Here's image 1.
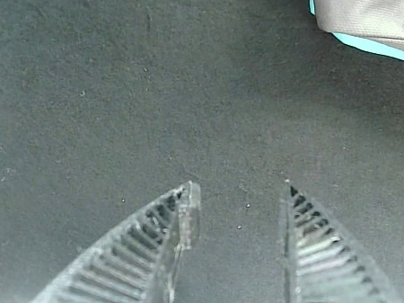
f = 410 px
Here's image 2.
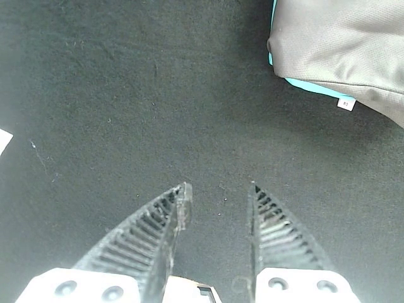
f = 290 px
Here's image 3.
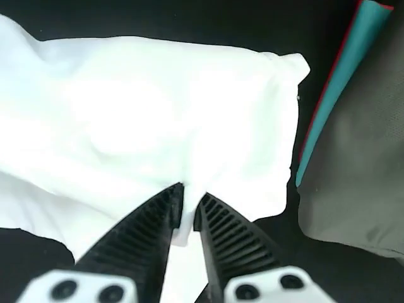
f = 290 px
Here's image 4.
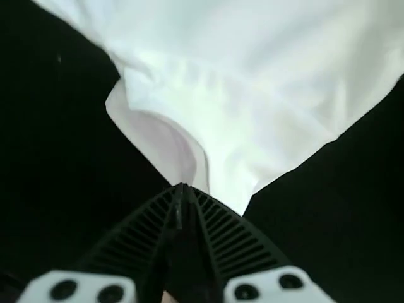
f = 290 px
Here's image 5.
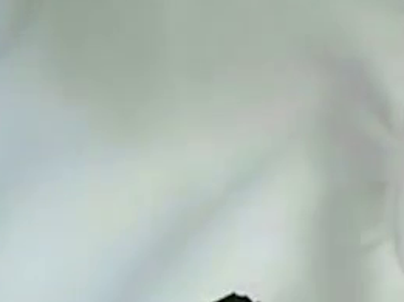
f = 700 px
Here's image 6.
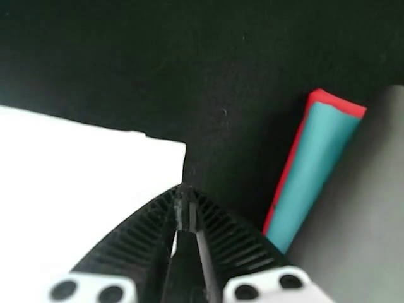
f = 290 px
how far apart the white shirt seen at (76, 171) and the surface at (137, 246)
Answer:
6.8 cm
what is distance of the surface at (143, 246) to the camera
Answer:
9.1 cm
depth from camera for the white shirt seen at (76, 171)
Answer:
14.1 cm
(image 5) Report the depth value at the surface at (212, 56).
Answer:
17.1 cm
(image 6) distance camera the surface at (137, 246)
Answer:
9.1 cm
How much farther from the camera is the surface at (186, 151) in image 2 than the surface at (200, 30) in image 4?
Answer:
9.7 cm
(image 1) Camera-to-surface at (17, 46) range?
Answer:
26.1 cm
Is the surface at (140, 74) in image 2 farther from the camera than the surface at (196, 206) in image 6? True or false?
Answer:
True
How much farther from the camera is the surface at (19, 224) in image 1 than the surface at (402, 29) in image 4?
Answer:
9.6 cm
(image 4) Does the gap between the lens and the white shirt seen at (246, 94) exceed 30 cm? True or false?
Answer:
False
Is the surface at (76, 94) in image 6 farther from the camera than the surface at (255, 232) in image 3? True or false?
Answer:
True
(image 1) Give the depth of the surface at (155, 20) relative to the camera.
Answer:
26.1 cm
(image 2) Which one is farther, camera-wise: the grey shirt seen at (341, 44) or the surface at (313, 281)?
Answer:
The grey shirt seen at (341, 44)
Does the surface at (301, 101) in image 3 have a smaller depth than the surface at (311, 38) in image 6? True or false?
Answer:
False
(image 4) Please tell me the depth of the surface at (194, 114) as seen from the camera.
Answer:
17.0 cm
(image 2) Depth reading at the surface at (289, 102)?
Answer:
26.9 cm
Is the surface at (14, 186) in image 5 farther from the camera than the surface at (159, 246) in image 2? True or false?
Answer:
True
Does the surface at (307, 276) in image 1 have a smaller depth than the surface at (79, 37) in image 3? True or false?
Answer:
True
